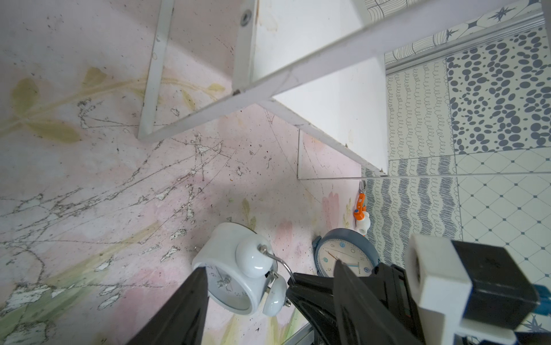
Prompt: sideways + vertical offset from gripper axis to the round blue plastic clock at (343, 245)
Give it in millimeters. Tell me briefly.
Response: You'd move 143 millimeters to the right and 215 millimeters down.

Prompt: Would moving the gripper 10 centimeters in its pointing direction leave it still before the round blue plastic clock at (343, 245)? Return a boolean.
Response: true

